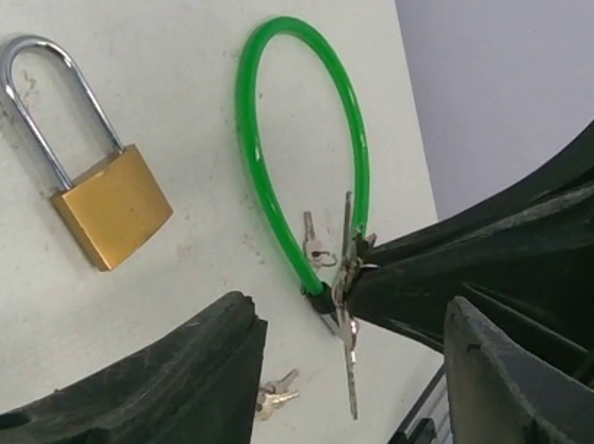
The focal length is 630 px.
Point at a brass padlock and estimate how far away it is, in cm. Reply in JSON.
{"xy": [109, 204], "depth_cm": 31.7}
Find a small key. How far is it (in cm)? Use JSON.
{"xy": [323, 259], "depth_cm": 52.3}
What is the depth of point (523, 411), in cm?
7.9
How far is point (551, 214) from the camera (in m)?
0.199
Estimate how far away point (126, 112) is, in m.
0.354
